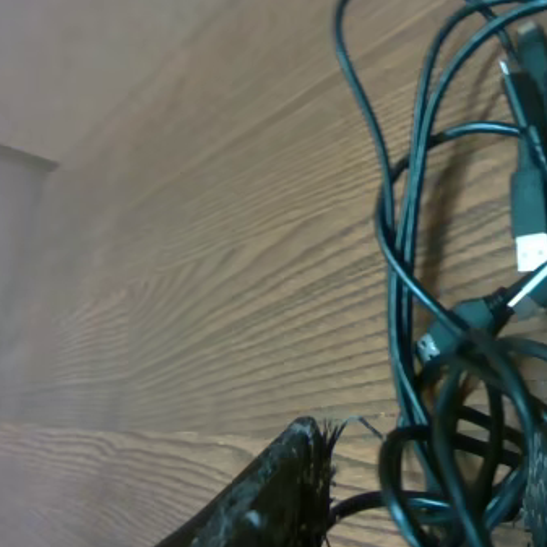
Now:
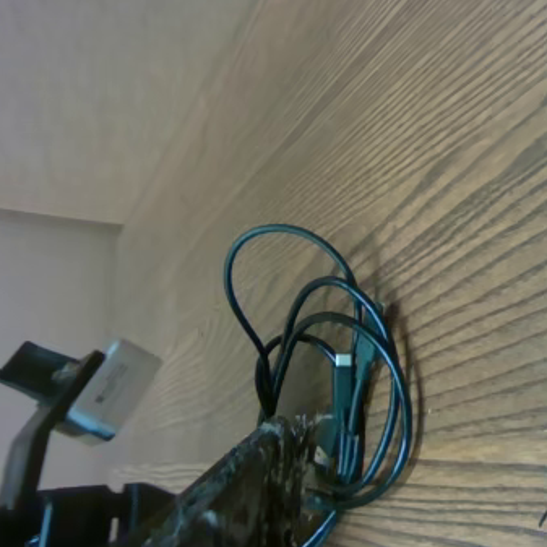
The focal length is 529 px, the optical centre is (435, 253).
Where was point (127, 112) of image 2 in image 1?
[97, 46]
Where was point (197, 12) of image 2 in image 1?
out of view
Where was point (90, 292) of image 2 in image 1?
[3, 227]
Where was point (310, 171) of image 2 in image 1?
[297, 149]
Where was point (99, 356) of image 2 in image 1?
moved
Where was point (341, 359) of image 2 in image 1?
moved
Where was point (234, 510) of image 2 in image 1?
on the gripper
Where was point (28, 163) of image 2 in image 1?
out of view
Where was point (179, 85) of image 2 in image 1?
[162, 32]
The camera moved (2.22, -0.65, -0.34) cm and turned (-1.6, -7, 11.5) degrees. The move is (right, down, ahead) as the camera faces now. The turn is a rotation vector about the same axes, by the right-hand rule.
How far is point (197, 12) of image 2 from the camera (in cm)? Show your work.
Match in image 1: out of view, so can't triangulate
Depth by eye ≈ 46.5 cm
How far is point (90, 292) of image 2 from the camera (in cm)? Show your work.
Match in image 1: (3, 227)
Lens distortion: too large to triangulate
Depth by eye ≈ 87.0 cm
